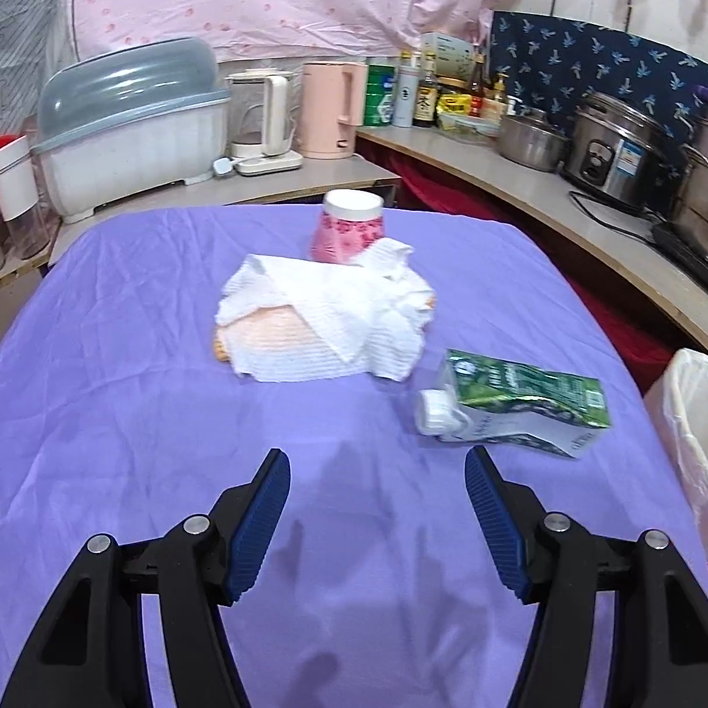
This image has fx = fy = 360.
Operator: Measure the straight-line distance from the white paper towel at (291, 320) to the lid at (434, 415).
Robot: 12.5 cm
Operator: Is the white paper towel at (291, 320) more than 13 cm in width? (Y/N)
Robot: N
Operator: Work out how long the white paper towel at (291, 320) is.
Robot: 15.9 cm
